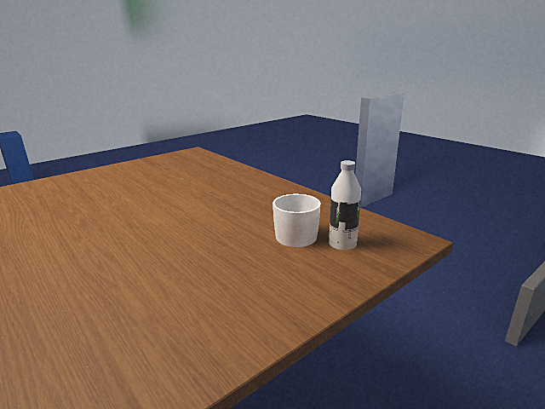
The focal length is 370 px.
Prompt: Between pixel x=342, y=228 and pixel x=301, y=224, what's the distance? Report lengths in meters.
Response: 0.091

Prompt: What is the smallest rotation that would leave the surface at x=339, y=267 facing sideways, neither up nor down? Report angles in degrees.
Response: 90

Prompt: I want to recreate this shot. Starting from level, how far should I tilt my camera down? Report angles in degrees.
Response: 24

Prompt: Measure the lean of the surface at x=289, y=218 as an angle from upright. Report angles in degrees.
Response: 2

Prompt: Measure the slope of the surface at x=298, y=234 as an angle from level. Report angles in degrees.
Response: 85

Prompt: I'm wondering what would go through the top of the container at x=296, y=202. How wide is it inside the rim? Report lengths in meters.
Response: 0.102

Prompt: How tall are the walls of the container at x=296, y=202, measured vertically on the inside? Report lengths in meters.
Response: 0.086

